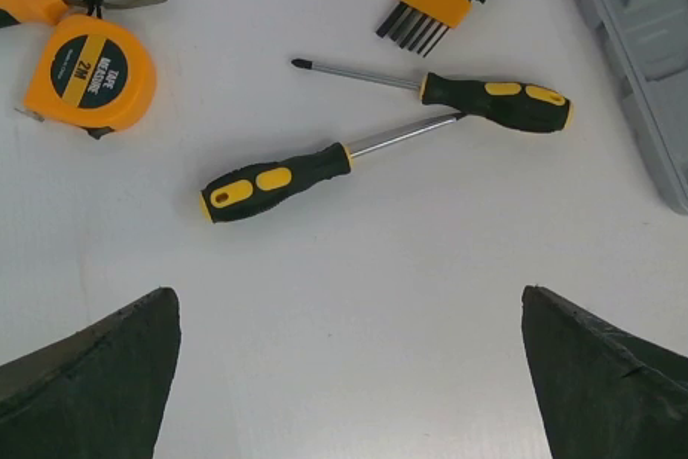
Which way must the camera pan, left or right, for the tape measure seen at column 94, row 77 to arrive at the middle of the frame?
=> left
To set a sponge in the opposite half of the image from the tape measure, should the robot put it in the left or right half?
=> right
